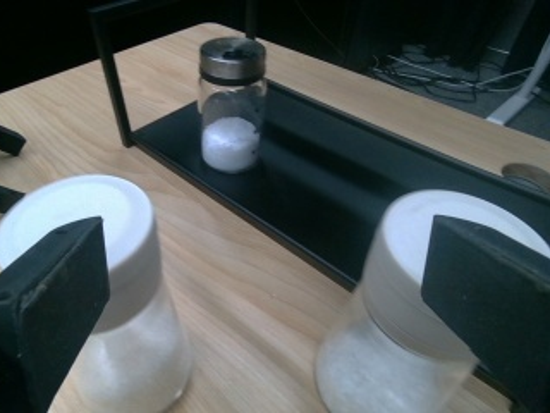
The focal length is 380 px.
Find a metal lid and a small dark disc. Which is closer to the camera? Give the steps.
Metal lid: pixel (231, 62), depth ≈ 26.9 cm
Small dark disc: pixel (526, 178), depth ≈ 35.2 cm
Comparison: 26.9 < 35.2
Answer: metal lid
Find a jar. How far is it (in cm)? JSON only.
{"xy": [415, 284], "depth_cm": 9.7}
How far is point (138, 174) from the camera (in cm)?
34.8
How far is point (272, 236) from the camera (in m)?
0.289
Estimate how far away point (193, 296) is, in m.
0.254
